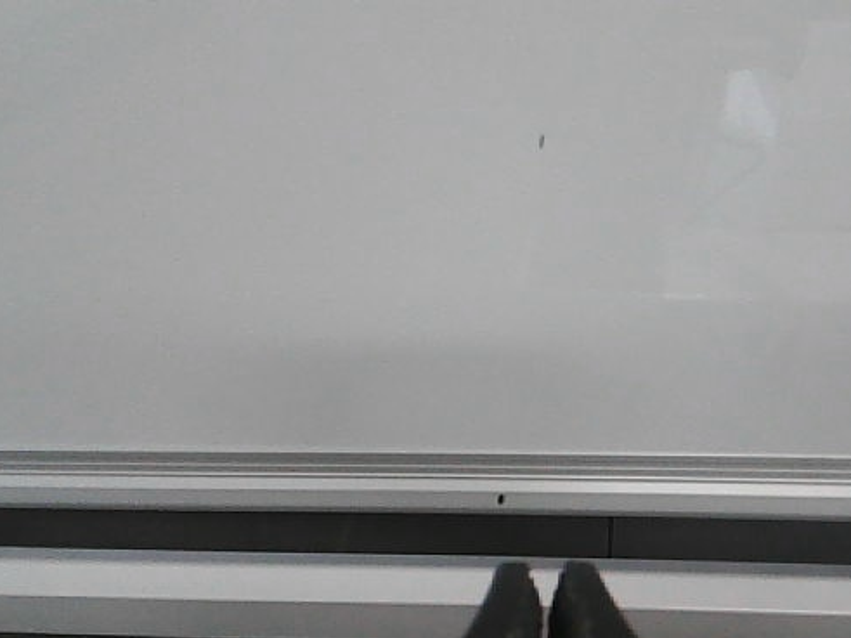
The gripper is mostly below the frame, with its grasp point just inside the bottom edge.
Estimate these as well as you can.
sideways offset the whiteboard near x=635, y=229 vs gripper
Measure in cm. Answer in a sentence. The horizontal offset in the image from the tool tip to the whiteboard near x=635, y=229 is 2 centimetres to the right.
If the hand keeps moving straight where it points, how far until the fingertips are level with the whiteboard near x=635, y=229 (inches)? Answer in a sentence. The gripper's remaining advance to be level with the whiteboard near x=635, y=229 is 3 inches.
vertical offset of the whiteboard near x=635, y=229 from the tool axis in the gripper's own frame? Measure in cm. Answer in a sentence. For the arm to point straight at the whiteboard near x=635, y=229, its up/down shift in the gripper's own frame is 4 centimetres up.
